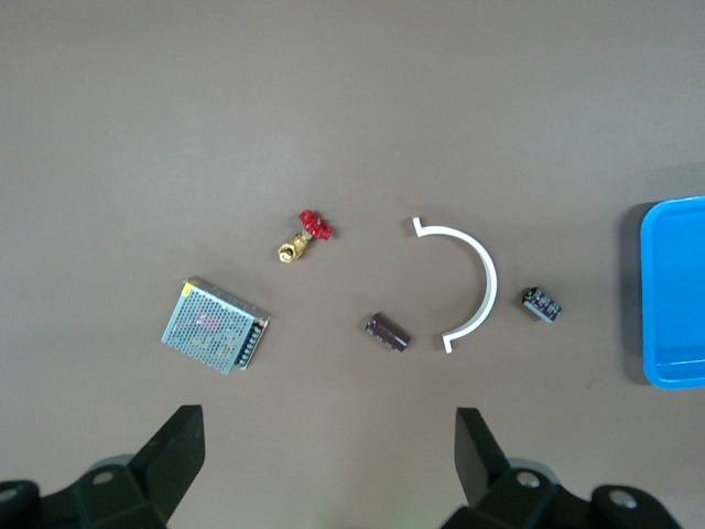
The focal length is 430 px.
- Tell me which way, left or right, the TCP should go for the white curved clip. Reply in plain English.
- Right.
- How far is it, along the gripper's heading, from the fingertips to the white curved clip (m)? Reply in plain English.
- The white curved clip: 0.43 metres.
